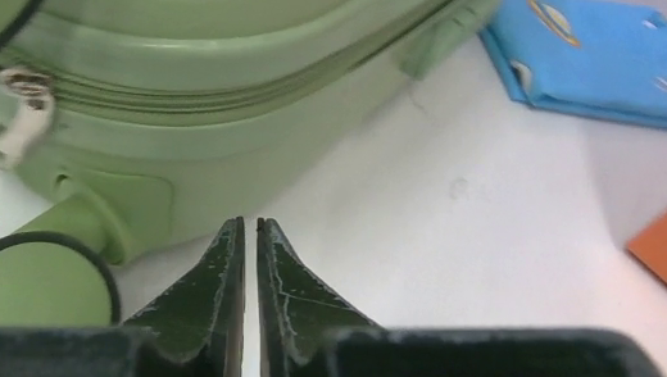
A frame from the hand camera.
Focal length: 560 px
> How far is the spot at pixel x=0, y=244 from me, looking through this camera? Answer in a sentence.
The depth of the spot at pixel x=0, y=244 is 16.8 centimeters.
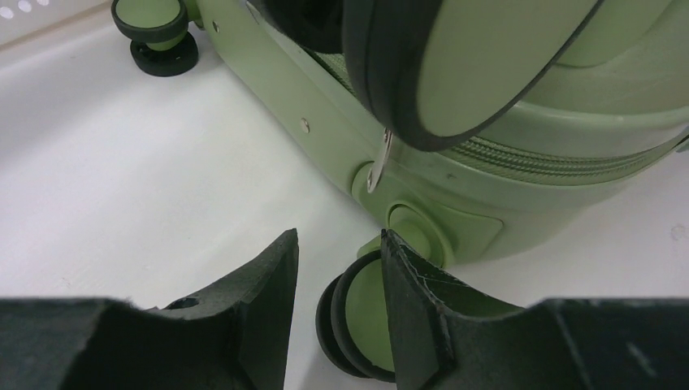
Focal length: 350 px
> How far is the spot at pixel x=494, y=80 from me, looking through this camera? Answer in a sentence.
The depth of the spot at pixel x=494, y=80 is 6.2 centimeters.
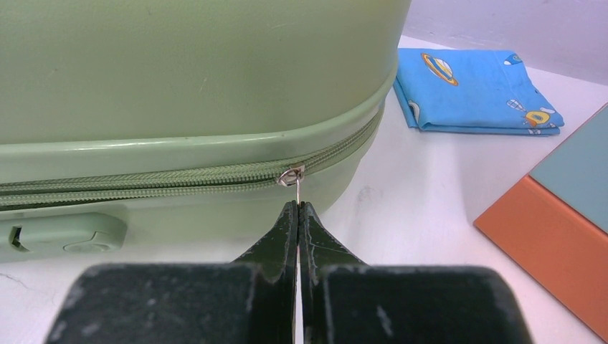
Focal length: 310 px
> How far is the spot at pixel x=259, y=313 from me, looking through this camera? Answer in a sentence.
The depth of the spot at pixel x=259, y=313 is 3.8 centimeters.
